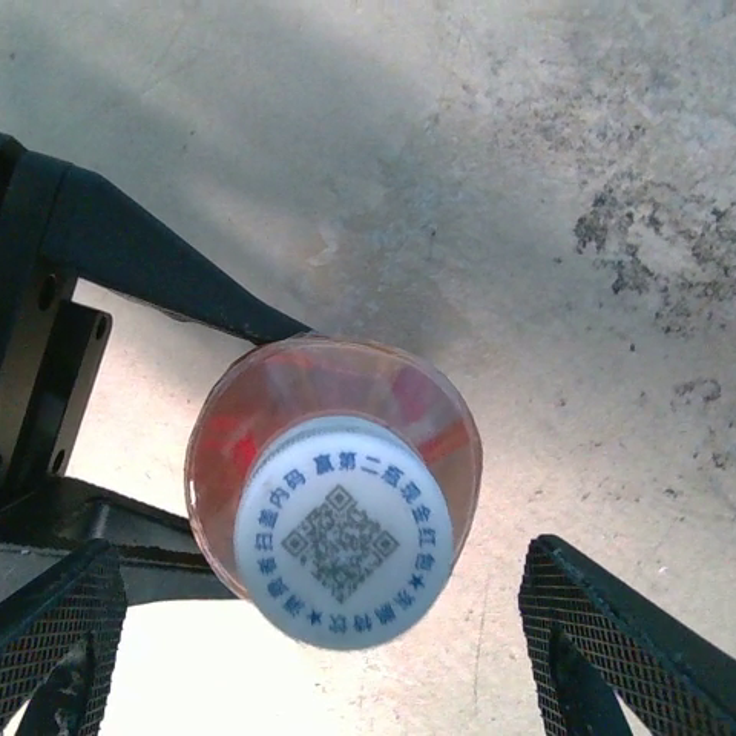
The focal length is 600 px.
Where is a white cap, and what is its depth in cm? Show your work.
Pixel: (341, 525)
Endpoints: (262, 456), (422, 616)
Apparent size = sqrt((422 - 262)**2 + (616 - 456)**2) = 226 px
Physical size ~ 3.0 cm
Depth = focal length * physical size / apparent size = 600 * 3.0 / 226 = 8.0 cm
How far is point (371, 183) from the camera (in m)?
0.278
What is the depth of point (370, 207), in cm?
27.7
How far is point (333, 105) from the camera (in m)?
0.281
